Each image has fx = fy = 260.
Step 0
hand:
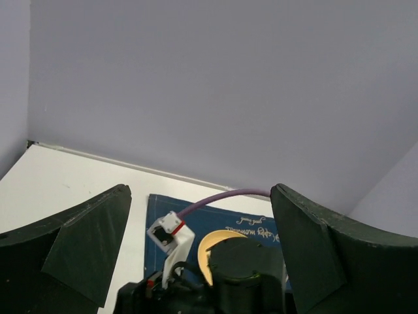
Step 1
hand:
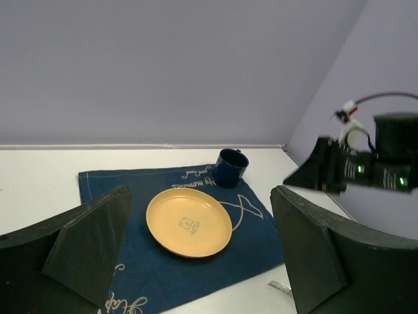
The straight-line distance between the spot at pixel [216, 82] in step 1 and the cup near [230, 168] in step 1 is 27.1 centimeters.
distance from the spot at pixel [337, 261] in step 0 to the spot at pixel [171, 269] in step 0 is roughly 24.2 centimeters
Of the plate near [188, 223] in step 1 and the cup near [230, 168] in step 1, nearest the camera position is the plate.
